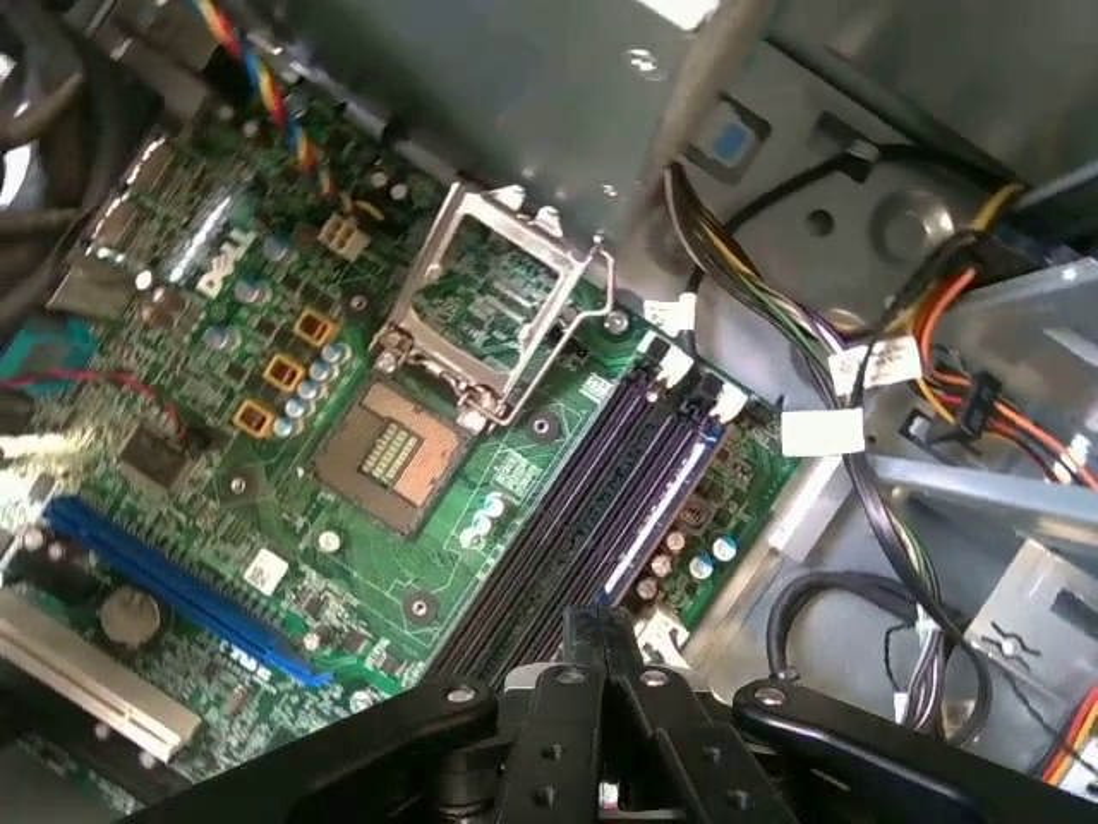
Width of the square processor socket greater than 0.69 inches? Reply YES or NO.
YES

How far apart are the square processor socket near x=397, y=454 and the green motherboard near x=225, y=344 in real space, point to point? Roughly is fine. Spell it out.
three inches

